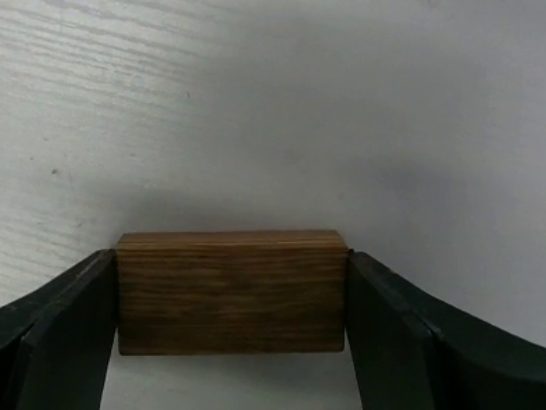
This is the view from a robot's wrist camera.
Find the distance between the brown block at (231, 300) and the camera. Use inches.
The depth is 5.5 in.
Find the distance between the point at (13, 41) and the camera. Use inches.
The depth is 5.3 in.
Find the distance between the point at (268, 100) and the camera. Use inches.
The depth is 5.7 in.
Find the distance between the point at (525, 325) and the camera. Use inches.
The depth is 6.6 in.
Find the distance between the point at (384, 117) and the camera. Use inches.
The depth is 5.9 in.
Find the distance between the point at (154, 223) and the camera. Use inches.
The depth is 5.8 in.
